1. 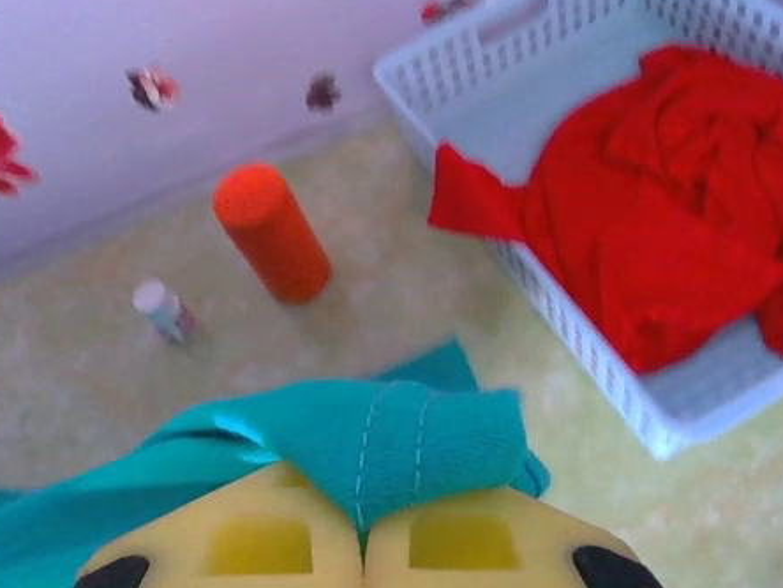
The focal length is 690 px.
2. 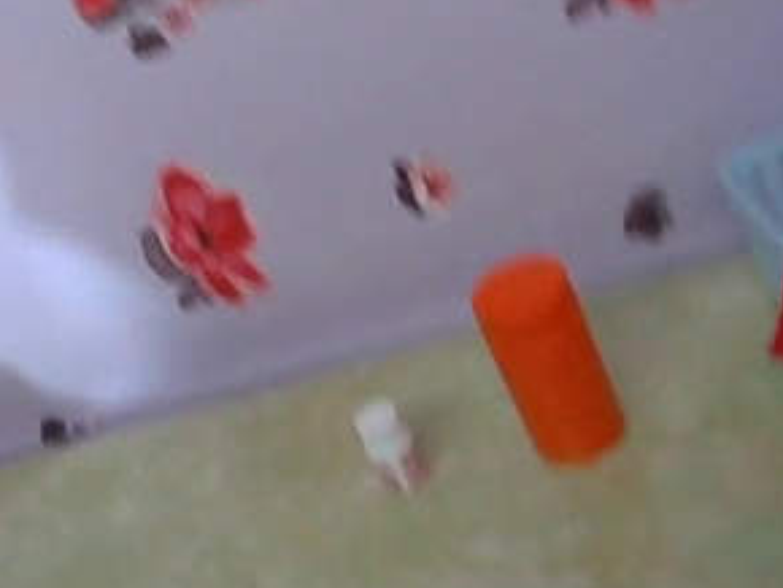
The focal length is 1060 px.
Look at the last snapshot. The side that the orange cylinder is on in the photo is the right.
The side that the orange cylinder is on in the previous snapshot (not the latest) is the left.
